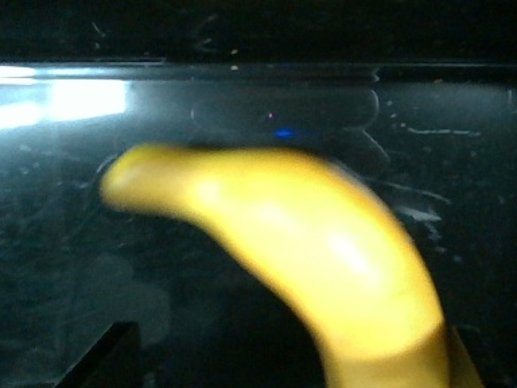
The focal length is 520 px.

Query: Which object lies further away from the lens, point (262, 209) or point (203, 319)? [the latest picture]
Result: Point (203, 319)
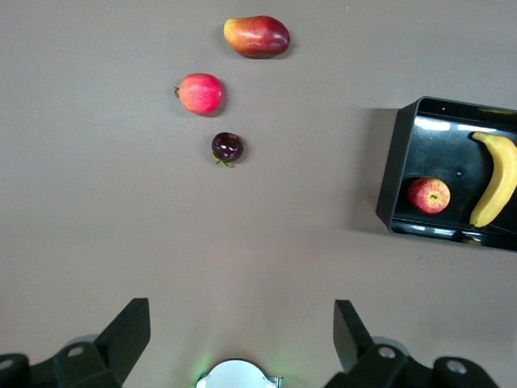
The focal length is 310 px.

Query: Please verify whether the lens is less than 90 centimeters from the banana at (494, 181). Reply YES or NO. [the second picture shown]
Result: YES
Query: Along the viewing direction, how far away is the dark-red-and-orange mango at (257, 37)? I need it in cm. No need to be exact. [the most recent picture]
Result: About 55 centimeters
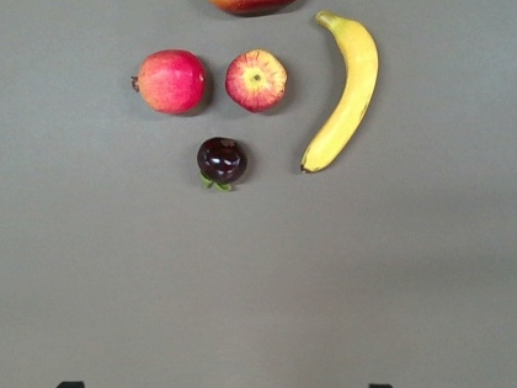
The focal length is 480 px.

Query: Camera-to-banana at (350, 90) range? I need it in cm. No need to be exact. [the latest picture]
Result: About 57 centimeters
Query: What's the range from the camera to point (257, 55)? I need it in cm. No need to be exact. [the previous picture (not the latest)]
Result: About 58 centimeters
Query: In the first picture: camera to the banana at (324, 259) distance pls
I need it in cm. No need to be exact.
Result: About 13 centimeters
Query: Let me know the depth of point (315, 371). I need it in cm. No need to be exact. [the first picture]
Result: About 18 centimeters
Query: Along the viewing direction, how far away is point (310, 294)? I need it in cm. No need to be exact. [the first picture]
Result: About 14 centimeters
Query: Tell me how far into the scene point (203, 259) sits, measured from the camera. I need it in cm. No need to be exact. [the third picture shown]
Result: About 64 centimeters
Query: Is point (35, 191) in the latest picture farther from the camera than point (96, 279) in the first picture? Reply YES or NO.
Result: YES
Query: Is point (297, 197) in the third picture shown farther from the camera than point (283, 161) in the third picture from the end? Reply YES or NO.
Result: YES
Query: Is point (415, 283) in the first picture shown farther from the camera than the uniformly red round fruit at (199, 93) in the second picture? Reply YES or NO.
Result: NO
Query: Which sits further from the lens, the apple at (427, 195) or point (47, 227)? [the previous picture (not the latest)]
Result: Point (47, 227)
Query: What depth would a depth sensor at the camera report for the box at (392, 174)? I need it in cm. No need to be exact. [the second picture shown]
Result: About 59 centimeters
